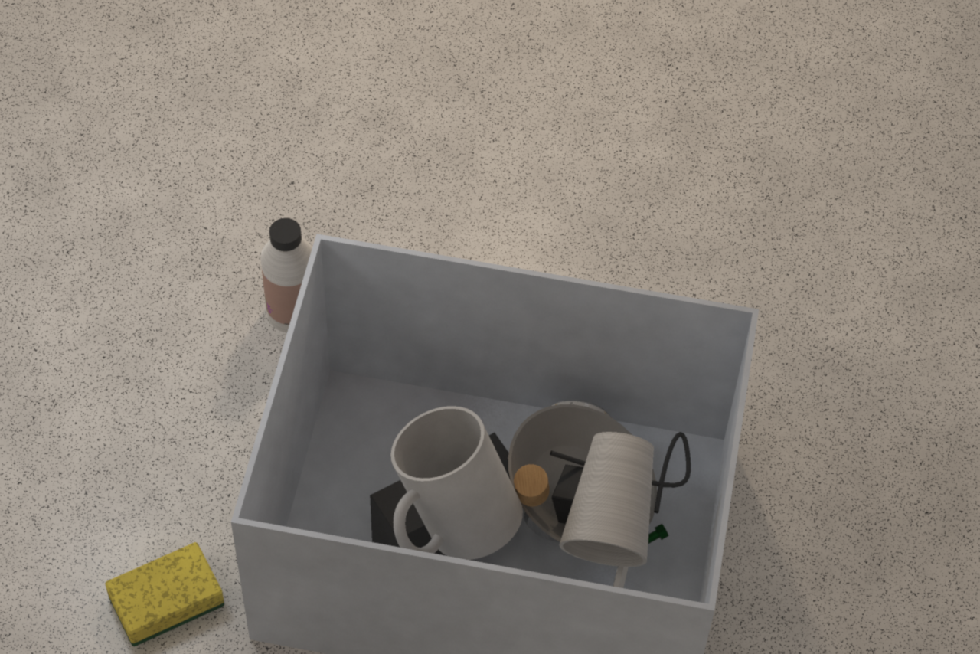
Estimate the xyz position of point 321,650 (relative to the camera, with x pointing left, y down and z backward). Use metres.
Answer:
(0.152, 0.291, -1.912)

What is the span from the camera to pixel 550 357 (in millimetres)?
1988

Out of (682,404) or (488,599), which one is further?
(682,404)

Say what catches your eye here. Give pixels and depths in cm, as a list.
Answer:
- bottle (283, 270): 202.6 cm
- sponge (164, 593): 191.4 cm

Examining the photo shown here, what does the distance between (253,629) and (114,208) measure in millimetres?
517

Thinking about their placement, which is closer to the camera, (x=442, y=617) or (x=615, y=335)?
(x=442, y=617)

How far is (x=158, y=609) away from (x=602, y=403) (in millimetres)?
463

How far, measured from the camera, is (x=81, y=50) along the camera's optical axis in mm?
2309

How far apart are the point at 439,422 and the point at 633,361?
22.6 centimetres

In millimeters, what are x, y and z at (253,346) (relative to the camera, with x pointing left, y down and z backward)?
(234, 19, -2099)

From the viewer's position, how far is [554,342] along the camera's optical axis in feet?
6.452

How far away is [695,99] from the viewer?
7.517 feet

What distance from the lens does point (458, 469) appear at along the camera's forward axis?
1769 mm

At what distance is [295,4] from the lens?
2.353m

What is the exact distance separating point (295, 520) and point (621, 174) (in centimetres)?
52.8

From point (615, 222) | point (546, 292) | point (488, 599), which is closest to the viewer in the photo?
point (488, 599)

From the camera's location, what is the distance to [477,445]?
6.068ft

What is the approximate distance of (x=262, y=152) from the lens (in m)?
2.236
